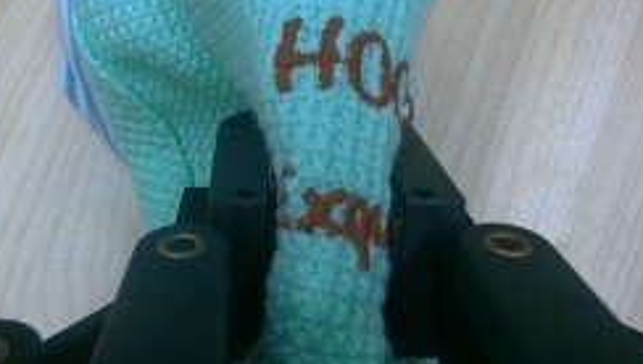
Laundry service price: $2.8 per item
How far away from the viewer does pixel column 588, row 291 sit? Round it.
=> 0.07 m
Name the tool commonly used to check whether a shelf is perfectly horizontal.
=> A spirit level
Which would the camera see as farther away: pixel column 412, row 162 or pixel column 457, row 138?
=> pixel column 457, row 138
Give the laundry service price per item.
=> $2.8 per item
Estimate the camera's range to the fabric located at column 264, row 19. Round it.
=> 0.08 m
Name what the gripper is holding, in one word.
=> Cloth
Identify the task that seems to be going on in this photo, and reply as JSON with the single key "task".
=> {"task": "gripping a piece of cloth"}
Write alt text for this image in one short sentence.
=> A black gripper pinches a mint-green textured cloth with brown lettering above a pale wood-grain surface.
